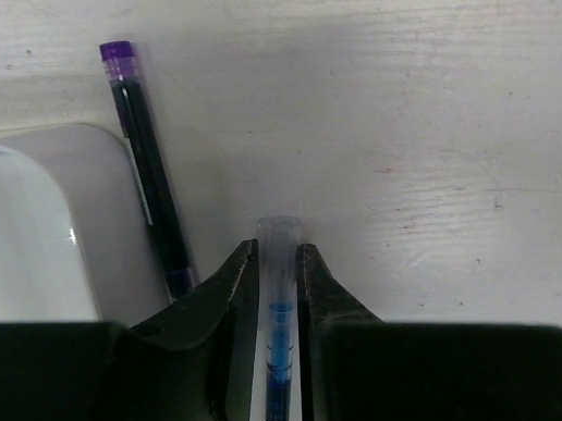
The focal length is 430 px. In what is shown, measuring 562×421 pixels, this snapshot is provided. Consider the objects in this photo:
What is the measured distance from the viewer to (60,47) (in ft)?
0.449

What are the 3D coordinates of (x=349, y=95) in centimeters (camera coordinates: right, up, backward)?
(2.1, 3.6, -13.3)

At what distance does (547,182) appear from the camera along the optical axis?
0.136 m

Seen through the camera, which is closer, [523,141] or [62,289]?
[523,141]

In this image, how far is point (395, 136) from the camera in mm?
136

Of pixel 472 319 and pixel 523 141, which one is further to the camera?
pixel 472 319

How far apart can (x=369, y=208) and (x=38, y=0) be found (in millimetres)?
124

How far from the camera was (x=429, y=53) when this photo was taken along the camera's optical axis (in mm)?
127

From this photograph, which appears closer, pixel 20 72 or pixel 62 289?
pixel 20 72

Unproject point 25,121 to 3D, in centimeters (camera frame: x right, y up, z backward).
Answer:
(-8.6, 3.0, -14.6)

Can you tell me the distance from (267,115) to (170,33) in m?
0.039

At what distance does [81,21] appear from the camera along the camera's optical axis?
0.134 meters

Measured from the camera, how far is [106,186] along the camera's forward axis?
0.421 feet

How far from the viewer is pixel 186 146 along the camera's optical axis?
0.471ft

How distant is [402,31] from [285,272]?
88mm

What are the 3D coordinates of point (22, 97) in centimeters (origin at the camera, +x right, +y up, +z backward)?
(-8.6, 3.8, -14.3)

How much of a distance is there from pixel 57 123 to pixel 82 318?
0.074 m

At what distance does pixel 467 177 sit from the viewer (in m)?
0.138

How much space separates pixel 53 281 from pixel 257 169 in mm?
89

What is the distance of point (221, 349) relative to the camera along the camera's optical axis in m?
0.072

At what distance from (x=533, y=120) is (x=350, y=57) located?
0.199 feet
